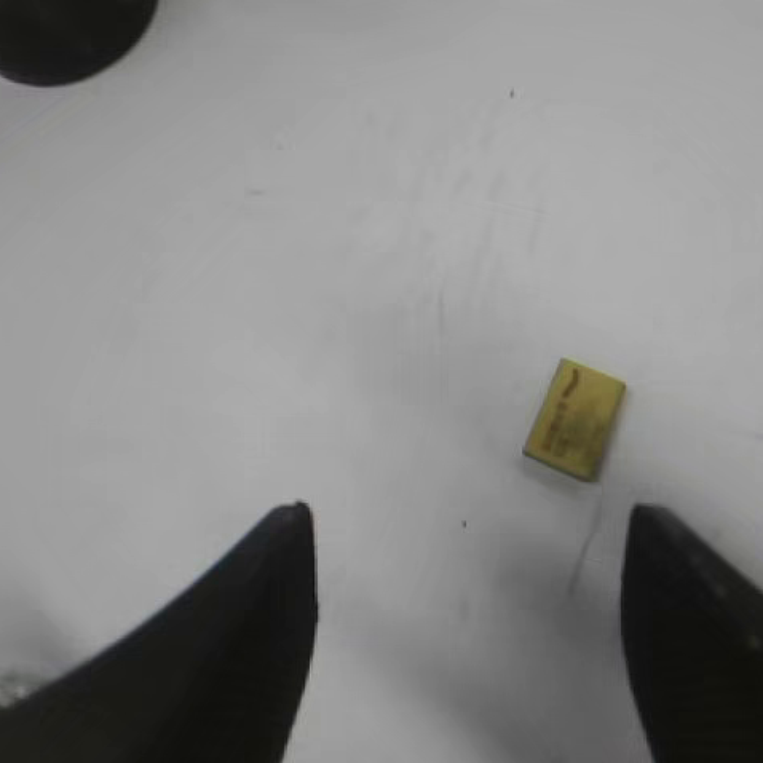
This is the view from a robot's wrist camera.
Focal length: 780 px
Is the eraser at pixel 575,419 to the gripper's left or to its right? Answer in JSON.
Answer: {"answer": "right"}
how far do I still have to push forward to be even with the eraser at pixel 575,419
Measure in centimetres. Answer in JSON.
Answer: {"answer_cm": 10.7}
